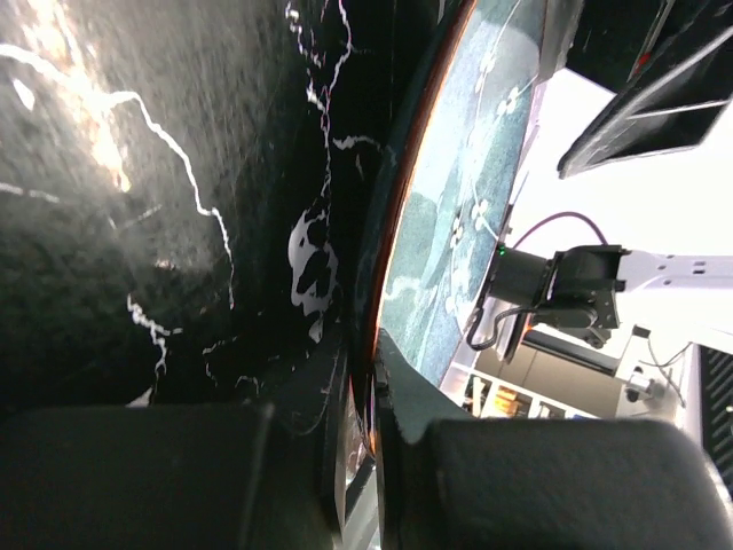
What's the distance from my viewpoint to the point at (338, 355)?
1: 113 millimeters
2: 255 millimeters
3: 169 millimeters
1
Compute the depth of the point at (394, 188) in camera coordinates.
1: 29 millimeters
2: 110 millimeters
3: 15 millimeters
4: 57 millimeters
2
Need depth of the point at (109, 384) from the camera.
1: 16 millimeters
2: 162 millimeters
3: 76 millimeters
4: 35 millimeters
3
